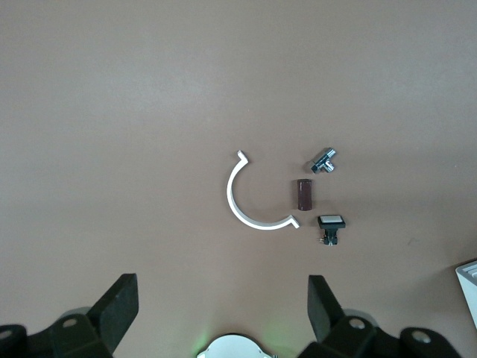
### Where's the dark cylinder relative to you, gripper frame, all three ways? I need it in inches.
right: 5.3 inches / up: 0.8 inches / forward: 16.5 inches

